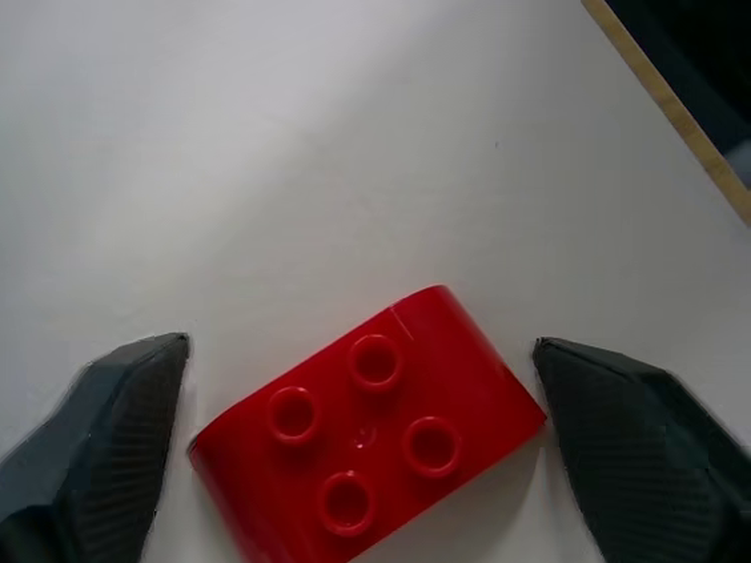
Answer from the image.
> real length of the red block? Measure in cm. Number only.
5.7
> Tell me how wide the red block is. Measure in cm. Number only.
3.0
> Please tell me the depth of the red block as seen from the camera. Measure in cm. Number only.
8.5
